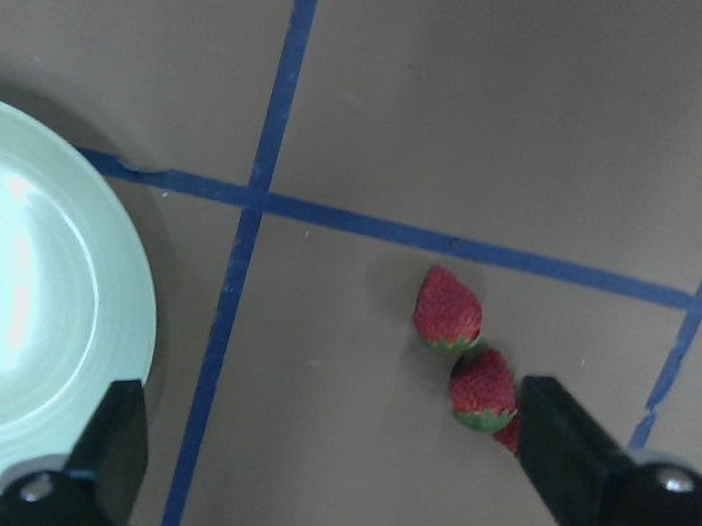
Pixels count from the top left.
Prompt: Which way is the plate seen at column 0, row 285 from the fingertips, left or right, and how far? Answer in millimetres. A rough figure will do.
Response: left: 143

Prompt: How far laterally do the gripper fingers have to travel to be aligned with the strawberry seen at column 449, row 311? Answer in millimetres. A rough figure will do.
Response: right: 60

